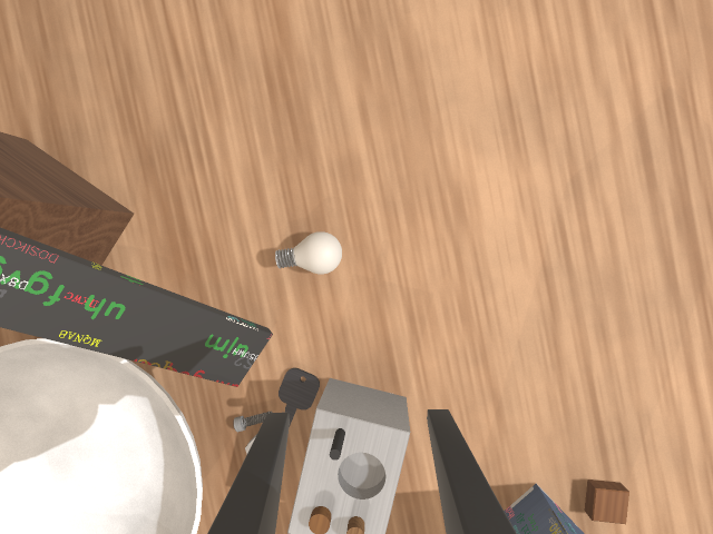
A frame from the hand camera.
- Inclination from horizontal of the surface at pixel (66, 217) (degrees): 90°
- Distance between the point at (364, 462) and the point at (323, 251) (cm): 12cm
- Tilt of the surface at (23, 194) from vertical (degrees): 0°
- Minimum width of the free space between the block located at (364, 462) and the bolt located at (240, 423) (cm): 3cm
